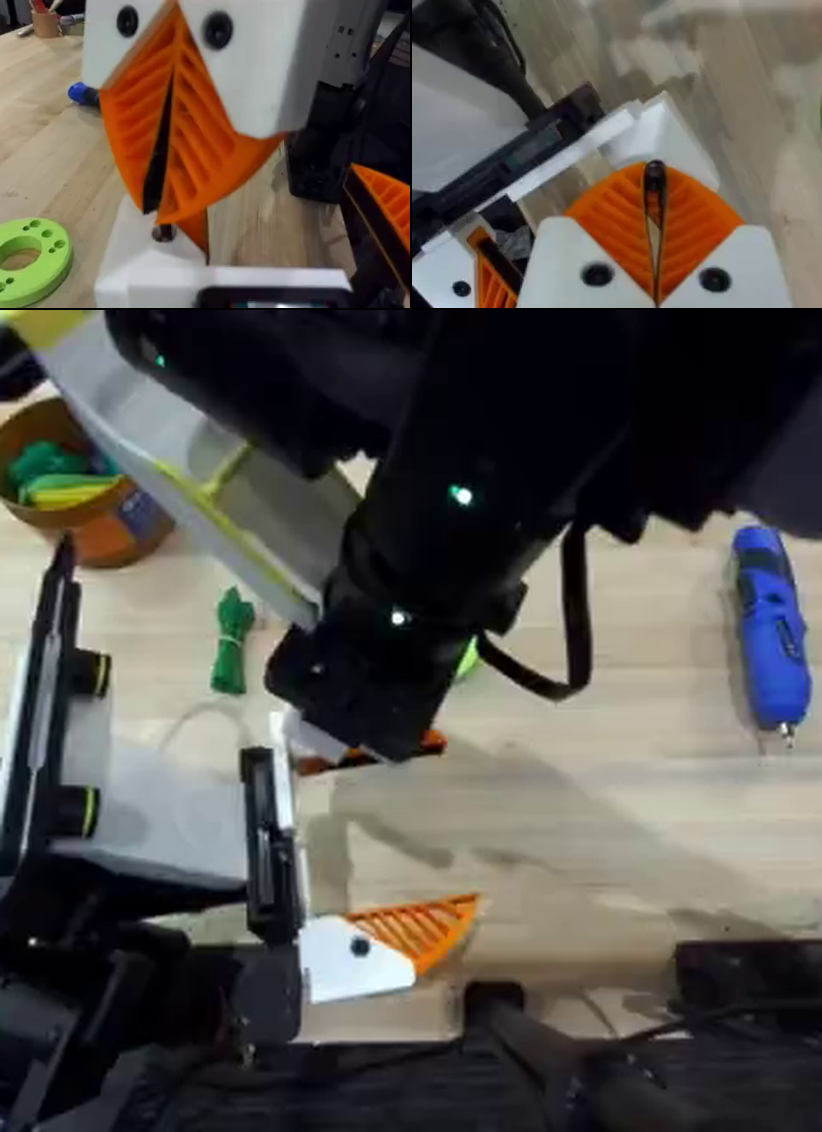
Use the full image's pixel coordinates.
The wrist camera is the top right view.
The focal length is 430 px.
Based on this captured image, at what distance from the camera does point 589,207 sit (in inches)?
7.02

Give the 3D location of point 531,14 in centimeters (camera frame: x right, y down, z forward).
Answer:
(-7.6, -12.6, 39.6)

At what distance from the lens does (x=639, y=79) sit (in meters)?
0.39

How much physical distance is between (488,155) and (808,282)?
35.7 centimetres

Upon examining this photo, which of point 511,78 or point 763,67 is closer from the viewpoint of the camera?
point 511,78

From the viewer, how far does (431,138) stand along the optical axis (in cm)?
17.2

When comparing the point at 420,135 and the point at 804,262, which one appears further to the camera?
the point at 804,262

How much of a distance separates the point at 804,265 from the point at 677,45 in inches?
9.86

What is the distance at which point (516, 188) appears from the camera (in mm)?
203

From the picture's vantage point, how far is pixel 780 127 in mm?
378

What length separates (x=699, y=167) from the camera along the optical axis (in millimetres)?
205

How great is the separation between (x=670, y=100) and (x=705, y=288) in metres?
0.11

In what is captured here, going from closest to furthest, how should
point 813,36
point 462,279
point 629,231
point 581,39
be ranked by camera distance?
point 629,231 < point 462,279 < point 813,36 < point 581,39

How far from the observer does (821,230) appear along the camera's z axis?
0.40 m

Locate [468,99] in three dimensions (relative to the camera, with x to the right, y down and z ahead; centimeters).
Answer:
(-5.7, -2.1, 17.0)

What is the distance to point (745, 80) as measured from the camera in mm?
373

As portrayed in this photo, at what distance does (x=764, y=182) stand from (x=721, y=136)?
62mm

